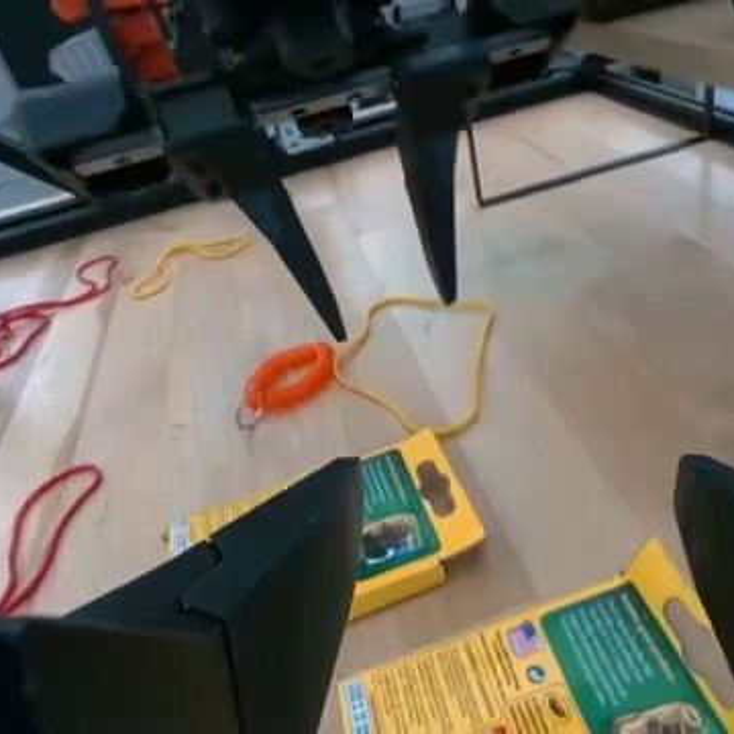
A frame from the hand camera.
**What's the distance between the gripper's fingertips and the green label @ (628, 679)?
1: 0.246 metres 2: 0.117 metres 3: 0.056 metres**
2

